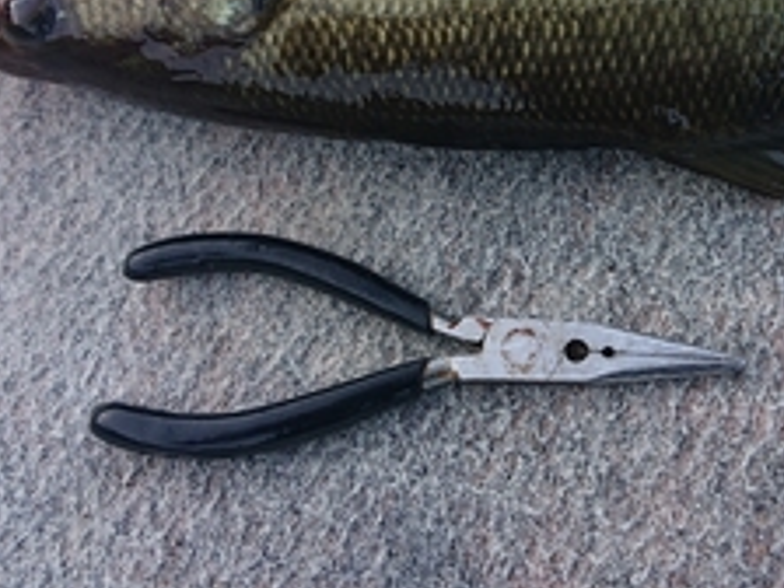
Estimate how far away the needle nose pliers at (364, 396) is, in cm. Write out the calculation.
Edges: (92, 433), (738, 363)
Actual size parallel to the image plane ≈ 15.1 cm
Apparent size = sqrt((738 - 92)^2 + (433 - 363)^2) = 650 px
Focal length ≈ 1130 px
Distance = focal length * actual size / apparent size = 1130 * 15.1 / 650 = 26.3 cm
